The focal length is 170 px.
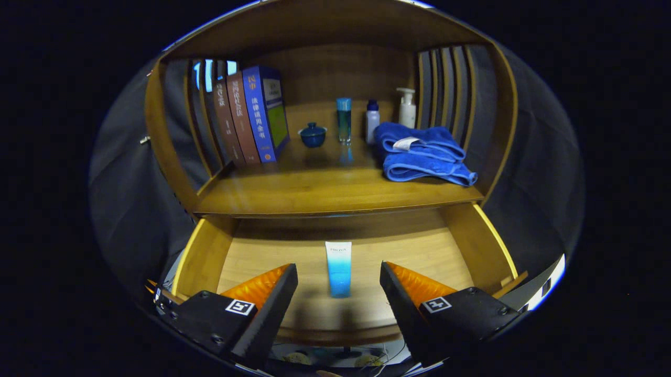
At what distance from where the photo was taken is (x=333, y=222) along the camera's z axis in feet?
1.179

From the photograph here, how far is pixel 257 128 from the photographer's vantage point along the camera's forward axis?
32.5cm

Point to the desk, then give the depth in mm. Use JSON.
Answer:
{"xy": [314, 196], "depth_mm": 264}

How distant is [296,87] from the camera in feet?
1.316

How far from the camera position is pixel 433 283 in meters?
0.092

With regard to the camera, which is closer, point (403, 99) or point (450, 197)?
point (450, 197)

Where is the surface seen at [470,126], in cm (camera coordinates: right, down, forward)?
(28.3, -17.0, 25.7)

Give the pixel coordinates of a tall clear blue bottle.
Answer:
(344,120)

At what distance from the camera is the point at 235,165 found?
0.379 meters

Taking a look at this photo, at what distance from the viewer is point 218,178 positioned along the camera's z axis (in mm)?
320

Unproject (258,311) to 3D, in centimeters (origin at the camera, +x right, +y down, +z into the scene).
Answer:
(-4.5, 7.4, 6.5)

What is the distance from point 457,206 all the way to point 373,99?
41.0cm

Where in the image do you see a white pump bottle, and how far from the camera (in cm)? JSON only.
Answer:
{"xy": [407, 109], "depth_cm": 36.6}

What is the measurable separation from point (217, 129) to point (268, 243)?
0.323 meters

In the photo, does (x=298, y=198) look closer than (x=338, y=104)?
Yes

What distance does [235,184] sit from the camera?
30.7 cm

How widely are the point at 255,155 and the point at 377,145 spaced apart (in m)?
0.282

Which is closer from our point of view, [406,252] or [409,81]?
[406,252]

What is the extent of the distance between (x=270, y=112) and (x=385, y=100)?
1.103 feet

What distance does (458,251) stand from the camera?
0.876 ft
